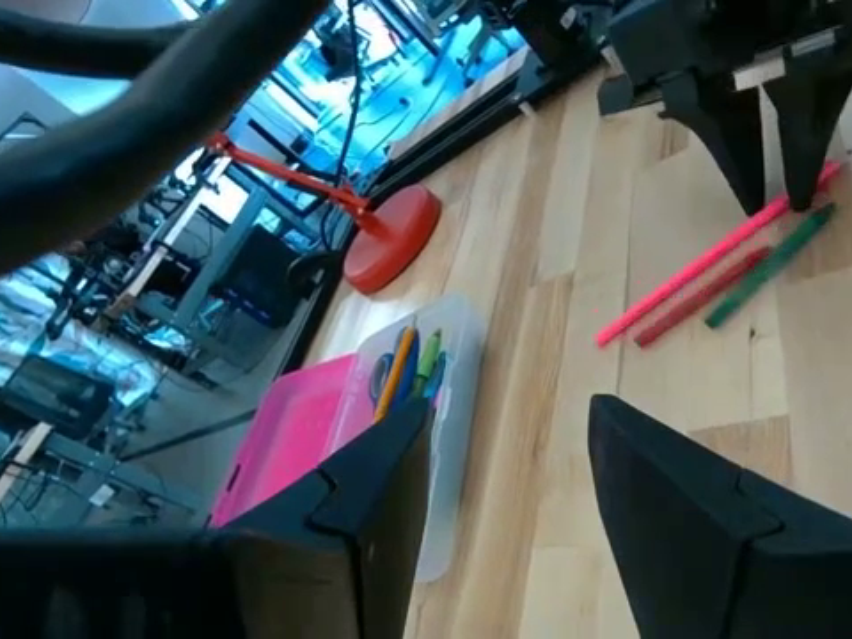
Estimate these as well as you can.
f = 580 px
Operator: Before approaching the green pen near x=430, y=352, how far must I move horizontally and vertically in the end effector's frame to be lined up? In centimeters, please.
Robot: left 3.4 cm; down 11.9 cm
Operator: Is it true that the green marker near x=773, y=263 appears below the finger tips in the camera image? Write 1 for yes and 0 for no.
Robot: 0
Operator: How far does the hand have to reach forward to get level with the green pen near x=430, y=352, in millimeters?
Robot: around 321 mm
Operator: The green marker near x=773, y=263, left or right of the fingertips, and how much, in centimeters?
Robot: right 15.6 cm
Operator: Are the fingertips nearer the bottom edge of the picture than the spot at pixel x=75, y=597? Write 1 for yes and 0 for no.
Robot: 0
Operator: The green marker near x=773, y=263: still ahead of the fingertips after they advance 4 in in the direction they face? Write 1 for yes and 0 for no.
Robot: 1
